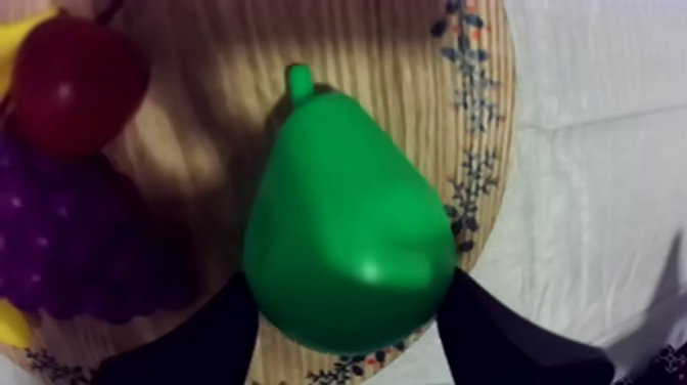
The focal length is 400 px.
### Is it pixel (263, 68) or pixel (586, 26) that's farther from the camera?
Pixel (586, 26) lies farther out.

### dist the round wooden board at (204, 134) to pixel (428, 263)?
About 9.9 cm.

